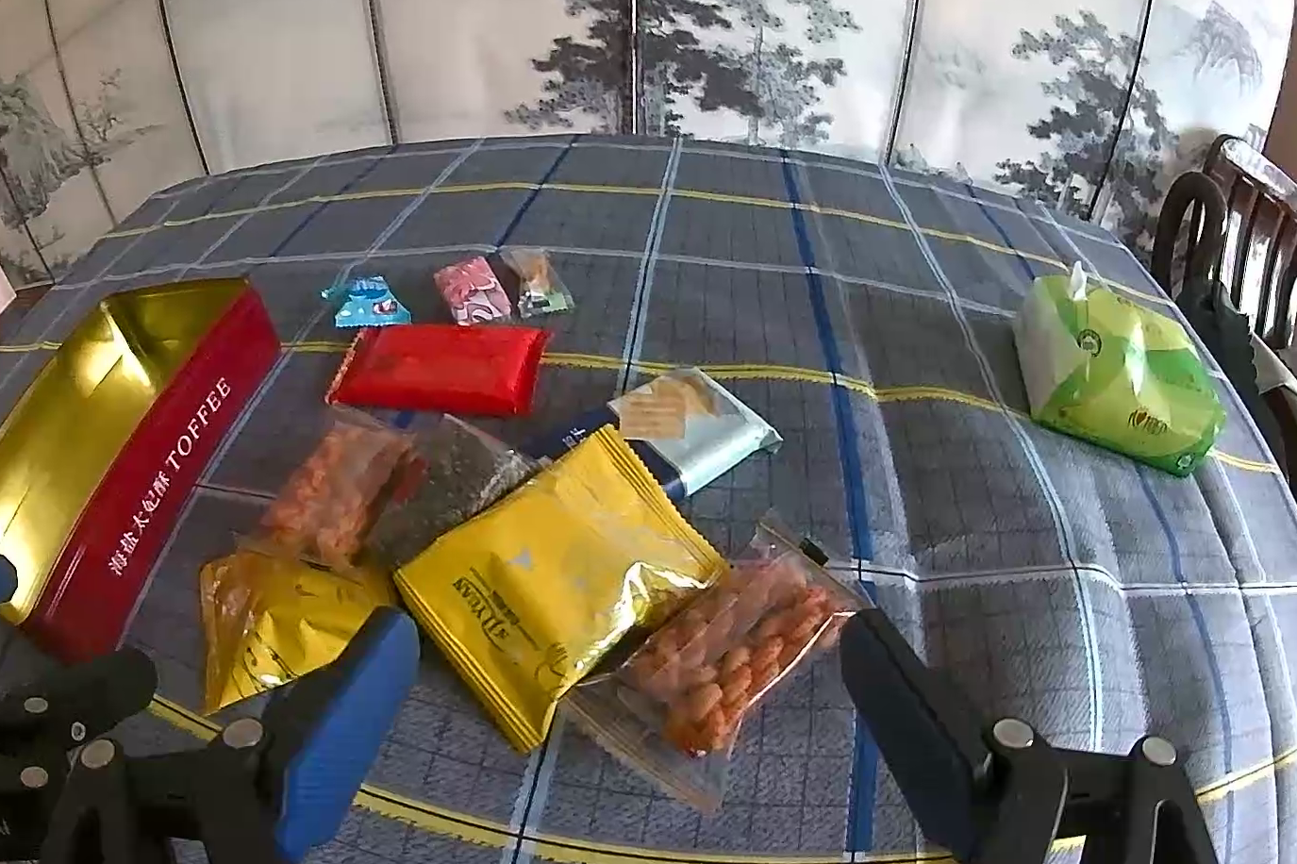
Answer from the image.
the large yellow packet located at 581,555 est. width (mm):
59
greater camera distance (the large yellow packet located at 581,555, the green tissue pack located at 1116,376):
green tissue pack
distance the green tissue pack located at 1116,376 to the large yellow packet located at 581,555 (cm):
28
